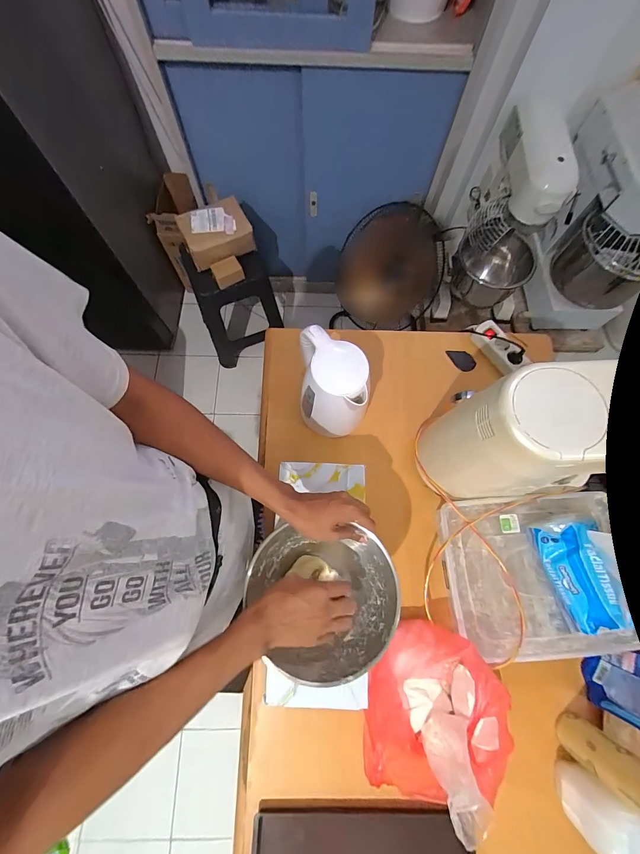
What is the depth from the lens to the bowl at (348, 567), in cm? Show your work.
Edges: (325, 541), (325, 688)
True size parallel to the image plane ~ 22.6 cm
Size in pixels = 688 - 541 = 147 px
Focal length ~ 330 px
Distance from the camera = focal length * true size / size in pixels = 330 * 22.6 / 147 = 50.7 cm
